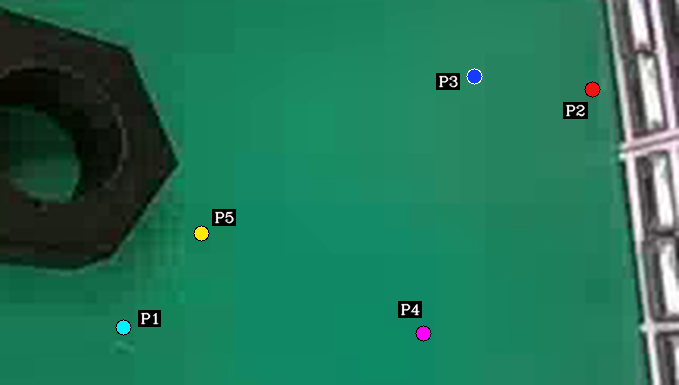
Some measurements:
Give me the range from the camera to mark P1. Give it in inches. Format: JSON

{"answer_in": 12.1}

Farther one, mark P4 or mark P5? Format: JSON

{"answer": "mark P4"}

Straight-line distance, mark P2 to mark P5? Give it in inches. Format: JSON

{"answer_in": 16.5}

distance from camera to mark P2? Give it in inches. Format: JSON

{"answer_in": 23.9}

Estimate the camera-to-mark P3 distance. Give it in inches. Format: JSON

{"answer_in": 19.7}

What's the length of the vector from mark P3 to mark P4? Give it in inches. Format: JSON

{"answer_in": 7.8}

